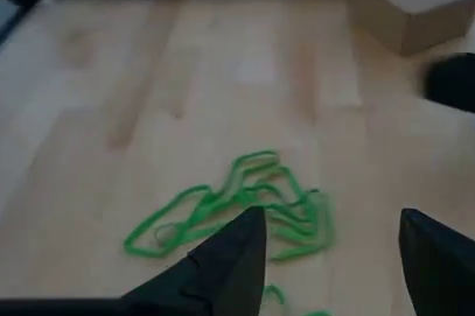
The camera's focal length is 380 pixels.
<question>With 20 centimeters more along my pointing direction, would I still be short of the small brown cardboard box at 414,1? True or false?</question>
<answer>true</answer>
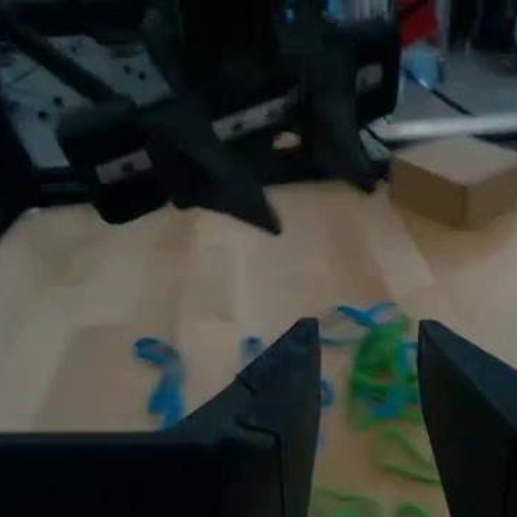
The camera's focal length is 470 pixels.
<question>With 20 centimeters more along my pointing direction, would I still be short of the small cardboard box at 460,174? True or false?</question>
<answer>true</answer>
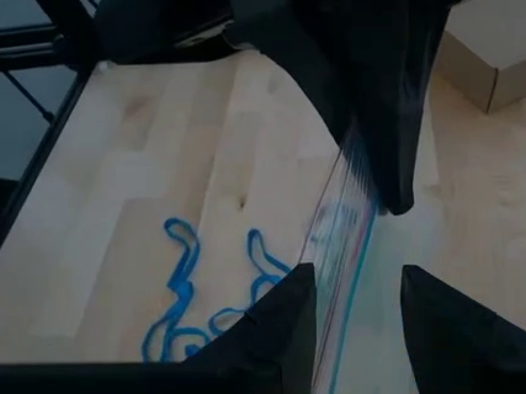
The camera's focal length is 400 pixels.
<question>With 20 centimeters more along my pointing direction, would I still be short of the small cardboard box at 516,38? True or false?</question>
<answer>true</answer>
